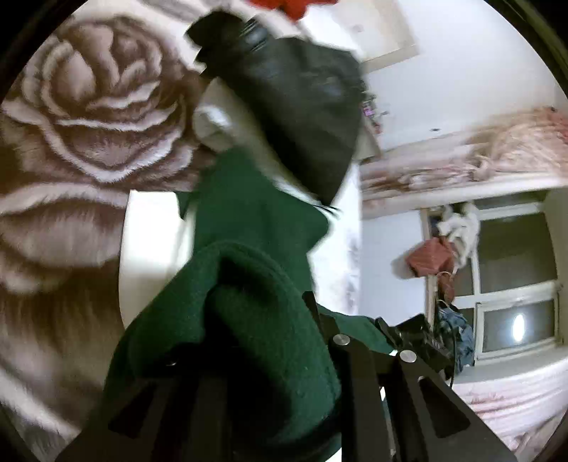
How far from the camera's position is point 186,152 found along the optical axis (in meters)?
0.200

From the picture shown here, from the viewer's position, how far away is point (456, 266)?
4.265 feet

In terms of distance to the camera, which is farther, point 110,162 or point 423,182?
point 423,182

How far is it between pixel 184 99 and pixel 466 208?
1.907 m

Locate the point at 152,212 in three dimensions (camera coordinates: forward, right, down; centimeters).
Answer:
(16.5, -11.7, -2.3)

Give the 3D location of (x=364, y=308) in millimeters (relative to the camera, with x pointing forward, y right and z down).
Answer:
(1282, 495, 437)

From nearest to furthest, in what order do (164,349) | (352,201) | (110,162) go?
1. (164,349)
2. (110,162)
3. (352,201)

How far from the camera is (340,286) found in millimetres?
450

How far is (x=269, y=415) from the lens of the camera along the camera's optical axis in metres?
0.048

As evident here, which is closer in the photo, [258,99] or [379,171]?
[258,99]

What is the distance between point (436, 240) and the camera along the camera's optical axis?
48.41 inches

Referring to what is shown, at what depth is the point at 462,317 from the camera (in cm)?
97.6

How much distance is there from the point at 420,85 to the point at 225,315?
1.792m

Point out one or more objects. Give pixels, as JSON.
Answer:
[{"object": "window", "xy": [515, 284]}, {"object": "dark green fleece garment", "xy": [256, 320]}, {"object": "rose-patterned blanket", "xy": [89, 117]}, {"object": "black leather garment", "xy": [302, 100]}]

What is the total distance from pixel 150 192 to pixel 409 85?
172.0cm

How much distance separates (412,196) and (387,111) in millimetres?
735

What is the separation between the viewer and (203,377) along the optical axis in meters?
0.056

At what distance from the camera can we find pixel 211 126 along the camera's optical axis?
196 millimetres
